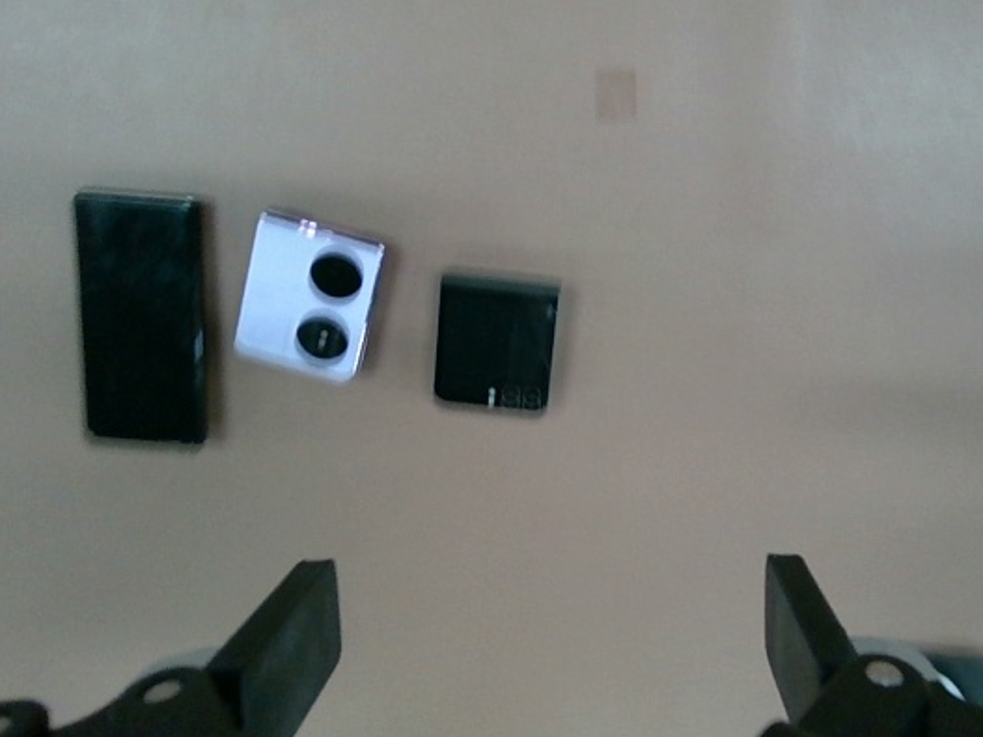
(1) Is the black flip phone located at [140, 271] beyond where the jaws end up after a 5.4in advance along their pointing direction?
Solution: yes
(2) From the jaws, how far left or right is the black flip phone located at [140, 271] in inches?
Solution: left: 10.5in
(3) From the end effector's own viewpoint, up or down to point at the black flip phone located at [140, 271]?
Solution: up
